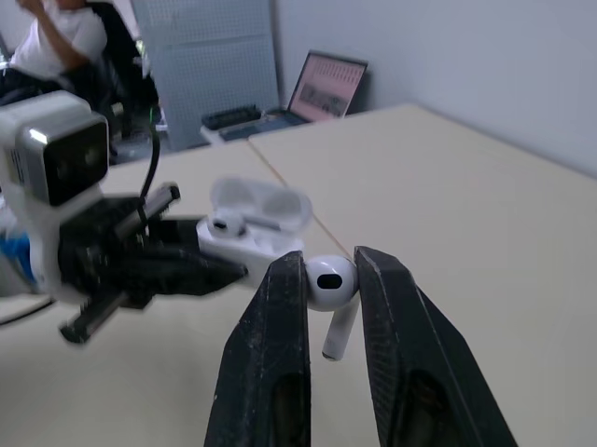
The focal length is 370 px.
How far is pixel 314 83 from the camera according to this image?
117.2 centimetres

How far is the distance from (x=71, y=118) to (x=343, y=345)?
0.548 feet

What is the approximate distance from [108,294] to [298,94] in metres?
1.166

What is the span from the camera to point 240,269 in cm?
17.4

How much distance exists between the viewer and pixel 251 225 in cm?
18.1

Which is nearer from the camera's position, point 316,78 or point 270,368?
point 270,368

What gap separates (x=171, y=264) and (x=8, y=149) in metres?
0.093

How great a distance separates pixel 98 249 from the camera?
185mm

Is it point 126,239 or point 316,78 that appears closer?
point 126,239

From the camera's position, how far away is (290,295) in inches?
2.90

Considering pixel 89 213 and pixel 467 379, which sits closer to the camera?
pixel 467 379

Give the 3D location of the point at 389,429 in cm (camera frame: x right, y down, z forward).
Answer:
(1.6, 3.7, 6.6)

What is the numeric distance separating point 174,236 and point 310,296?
14.5 cm

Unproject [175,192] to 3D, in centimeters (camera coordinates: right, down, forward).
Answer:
(-8.1, -2.2, 23.5)

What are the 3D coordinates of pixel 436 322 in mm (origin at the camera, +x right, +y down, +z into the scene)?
(25, 18, 67)

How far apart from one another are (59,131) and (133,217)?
0.056 meters

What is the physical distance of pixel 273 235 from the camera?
6.99 inches

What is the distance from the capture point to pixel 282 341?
0.211 ft

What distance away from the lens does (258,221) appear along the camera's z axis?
18.0cm

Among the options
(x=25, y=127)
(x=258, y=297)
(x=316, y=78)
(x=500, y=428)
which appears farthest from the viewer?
(x=316, y=78)

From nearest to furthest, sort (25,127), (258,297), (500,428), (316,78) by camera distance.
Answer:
(500,428) < (258,297) < (25,127) < (316,78)

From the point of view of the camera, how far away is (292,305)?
0.233 ft

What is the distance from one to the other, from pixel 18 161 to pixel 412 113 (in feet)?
2.572
